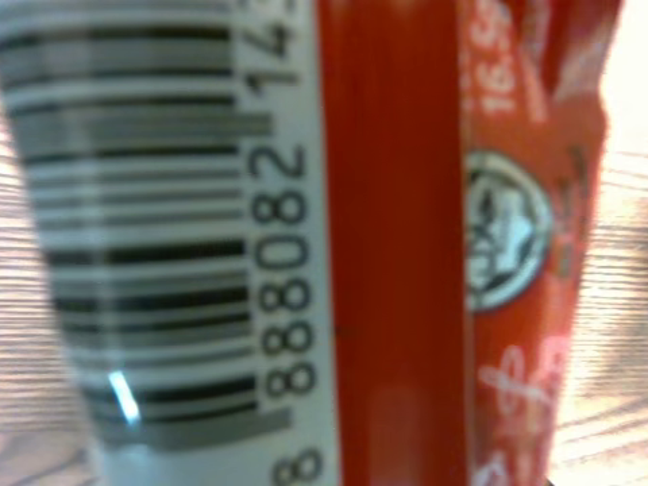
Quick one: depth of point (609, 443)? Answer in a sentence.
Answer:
The depth of point (609, 443) is 218 millimeters.
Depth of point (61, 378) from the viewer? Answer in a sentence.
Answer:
Looking through the camera, point (61, 378) is about 176 millimeters away.
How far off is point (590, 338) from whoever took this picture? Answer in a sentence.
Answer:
Point (590, 338) appears at a camera distance of 205 millimeters.
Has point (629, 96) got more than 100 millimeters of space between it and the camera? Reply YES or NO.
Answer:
YES.
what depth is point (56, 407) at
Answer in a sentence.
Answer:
The distance between the lens and point (56, 407) is 178 millimeters.
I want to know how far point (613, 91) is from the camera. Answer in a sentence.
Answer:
Looking through the camera, point (613, 91) is about 185 millimeters away.
